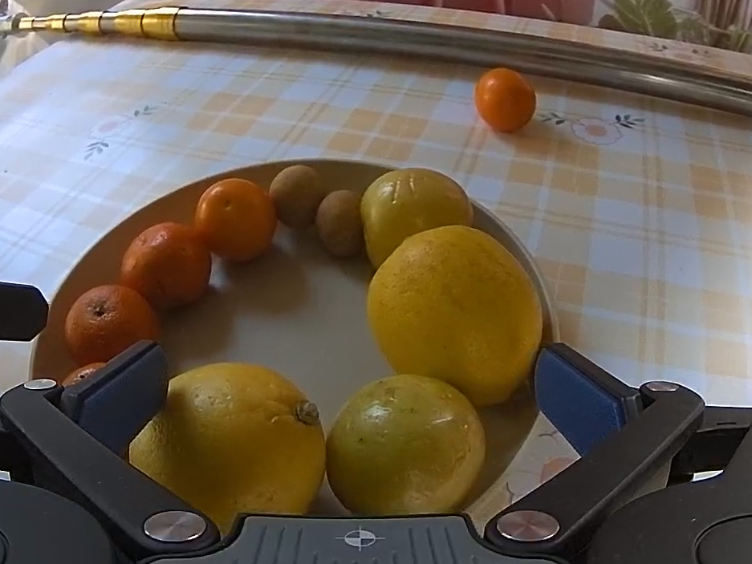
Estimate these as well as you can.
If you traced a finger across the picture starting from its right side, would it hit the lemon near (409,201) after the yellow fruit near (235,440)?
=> No
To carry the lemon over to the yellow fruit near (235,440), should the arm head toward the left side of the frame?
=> Yes
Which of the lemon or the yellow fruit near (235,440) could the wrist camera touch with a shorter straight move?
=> The yellow fruit
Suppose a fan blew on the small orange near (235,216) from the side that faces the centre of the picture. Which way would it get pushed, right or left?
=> Left
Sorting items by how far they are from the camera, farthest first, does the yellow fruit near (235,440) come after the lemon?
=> Yes
